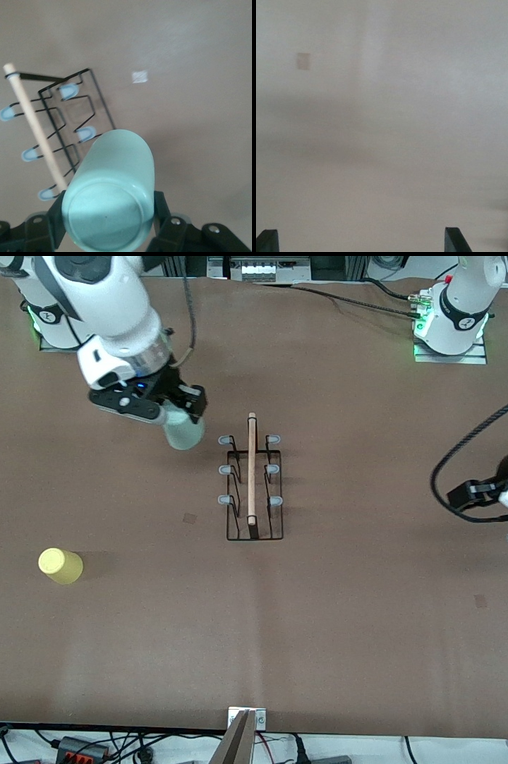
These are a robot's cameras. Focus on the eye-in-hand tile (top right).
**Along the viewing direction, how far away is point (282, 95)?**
51.1 centimetres

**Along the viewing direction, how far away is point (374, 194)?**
53.9 centimetres

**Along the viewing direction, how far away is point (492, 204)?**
54.4 centimetres

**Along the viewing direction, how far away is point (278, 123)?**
51.8 centimetres

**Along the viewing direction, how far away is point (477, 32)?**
49.6 centimetres

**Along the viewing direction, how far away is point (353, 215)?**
54.6 centimetres

